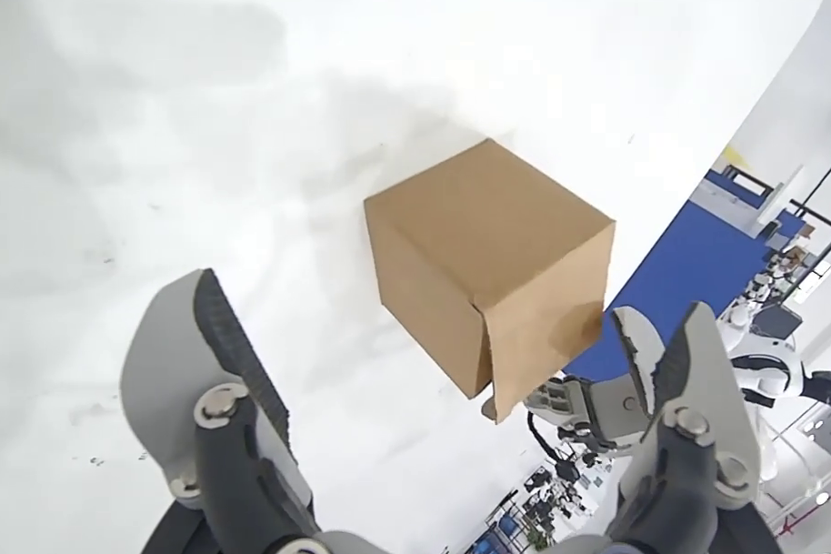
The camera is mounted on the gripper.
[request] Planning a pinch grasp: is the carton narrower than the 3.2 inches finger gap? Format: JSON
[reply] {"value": false}
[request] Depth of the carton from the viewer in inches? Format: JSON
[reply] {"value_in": 7.0}
